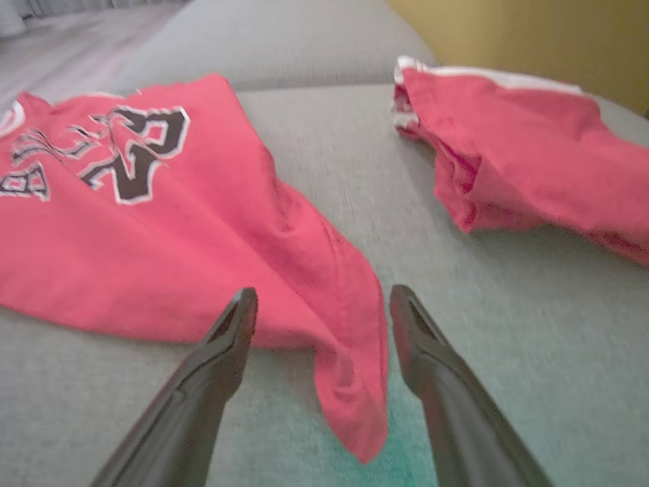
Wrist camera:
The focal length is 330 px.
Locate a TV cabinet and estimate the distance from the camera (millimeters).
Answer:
I don't see a TV cabinet.
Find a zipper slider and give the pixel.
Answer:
This image doesn't seem to have a zipper slider in it.
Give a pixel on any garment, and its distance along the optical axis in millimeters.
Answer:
(155,237), 159 millimetres
